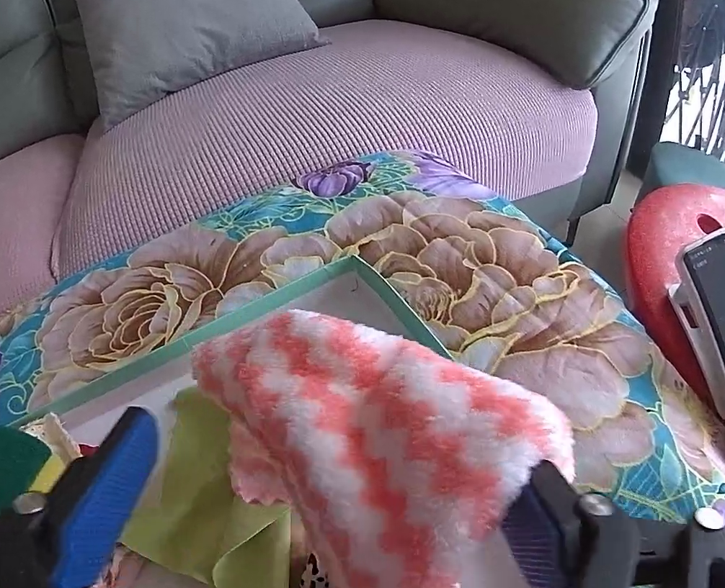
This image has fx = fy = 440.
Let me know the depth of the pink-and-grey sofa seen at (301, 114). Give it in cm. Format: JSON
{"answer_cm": 50.5}

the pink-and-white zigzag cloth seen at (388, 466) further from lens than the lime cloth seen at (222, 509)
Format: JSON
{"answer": false}

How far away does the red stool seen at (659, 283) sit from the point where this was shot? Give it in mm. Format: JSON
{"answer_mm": 289}

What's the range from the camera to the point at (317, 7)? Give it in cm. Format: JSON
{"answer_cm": 81.8}

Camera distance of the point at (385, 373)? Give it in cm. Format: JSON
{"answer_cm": 11.8}

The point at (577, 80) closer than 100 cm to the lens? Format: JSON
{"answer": true}

